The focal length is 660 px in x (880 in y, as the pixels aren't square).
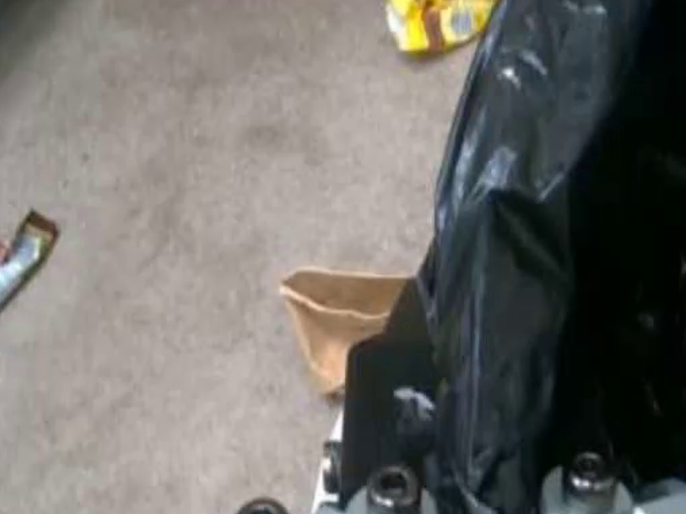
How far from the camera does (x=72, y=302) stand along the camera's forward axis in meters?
0.640

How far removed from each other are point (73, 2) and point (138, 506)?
65.5 centimetres

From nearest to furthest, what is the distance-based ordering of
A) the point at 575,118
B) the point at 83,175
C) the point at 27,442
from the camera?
the point at 575,118 < the point at 27,442 < the point at 83,175

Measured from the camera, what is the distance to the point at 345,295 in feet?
1.662

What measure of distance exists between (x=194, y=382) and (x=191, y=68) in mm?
368

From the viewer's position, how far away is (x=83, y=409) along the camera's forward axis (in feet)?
1.857

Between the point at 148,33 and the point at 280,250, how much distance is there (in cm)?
38.9

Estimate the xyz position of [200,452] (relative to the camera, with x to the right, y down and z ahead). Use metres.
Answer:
(-0.114, 0.118, 0.524)

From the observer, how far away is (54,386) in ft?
1.923

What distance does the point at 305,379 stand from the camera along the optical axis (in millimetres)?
544

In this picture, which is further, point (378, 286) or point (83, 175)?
point (83, 175)

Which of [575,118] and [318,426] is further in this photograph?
[318,426]

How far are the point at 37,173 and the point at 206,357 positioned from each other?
32.1 centimetres

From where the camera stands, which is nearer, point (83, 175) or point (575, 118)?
point (575, 118)

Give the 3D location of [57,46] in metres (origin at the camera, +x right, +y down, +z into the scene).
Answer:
(-0.384, -0.211, 0.901)

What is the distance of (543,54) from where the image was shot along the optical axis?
12.2 centimetres

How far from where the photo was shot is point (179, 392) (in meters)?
0.560

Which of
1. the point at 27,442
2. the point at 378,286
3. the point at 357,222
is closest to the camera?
the point at 378,286

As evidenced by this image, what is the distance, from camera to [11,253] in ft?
2.159

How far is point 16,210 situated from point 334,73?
370 millimetres

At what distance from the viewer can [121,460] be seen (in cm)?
53.2

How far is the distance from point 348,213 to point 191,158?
196mm

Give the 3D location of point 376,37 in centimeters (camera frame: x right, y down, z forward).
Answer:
(3.9, -19.5, 79.7)
